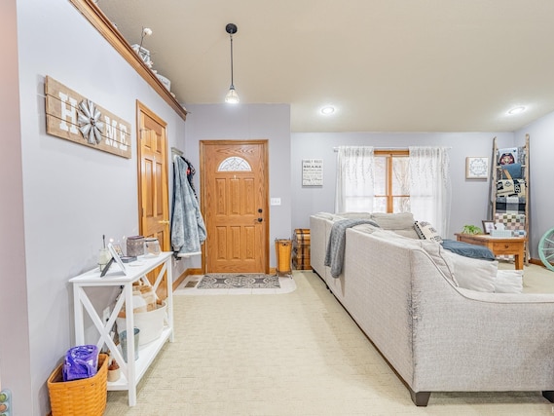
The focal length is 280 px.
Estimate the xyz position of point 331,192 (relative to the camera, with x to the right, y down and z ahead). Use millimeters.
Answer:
(987, -285, 5172)

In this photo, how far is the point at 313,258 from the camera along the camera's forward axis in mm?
4176

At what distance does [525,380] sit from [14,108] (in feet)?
9.33

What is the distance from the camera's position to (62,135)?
4.67 ft

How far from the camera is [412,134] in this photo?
17.3ft

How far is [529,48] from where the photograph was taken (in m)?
3.22

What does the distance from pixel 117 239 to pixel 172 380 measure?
106cm

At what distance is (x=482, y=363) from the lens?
1528mm

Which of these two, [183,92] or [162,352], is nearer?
[162,352]

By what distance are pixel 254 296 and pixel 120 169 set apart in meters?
1.99

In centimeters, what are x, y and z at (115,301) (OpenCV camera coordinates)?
(-119, 69, 199)

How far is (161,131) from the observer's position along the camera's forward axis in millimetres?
3080

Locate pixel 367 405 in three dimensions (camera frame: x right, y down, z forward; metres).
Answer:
(0.49, 1.09, 1.56)

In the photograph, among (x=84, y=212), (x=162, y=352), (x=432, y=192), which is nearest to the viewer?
(x=84, y=212)

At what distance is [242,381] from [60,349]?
1.03m

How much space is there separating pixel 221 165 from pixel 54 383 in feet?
10.8

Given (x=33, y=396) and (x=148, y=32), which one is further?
(x=148, y=32)

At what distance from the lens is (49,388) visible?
127 cm

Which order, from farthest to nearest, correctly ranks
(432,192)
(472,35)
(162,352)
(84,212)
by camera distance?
(432,192) > (472,35) > (162,352) > (84,212)

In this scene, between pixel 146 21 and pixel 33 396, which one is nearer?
pixel 33 396

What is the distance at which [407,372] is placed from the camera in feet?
5.21

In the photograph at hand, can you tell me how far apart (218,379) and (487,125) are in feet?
18.9

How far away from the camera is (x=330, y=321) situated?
2607mm
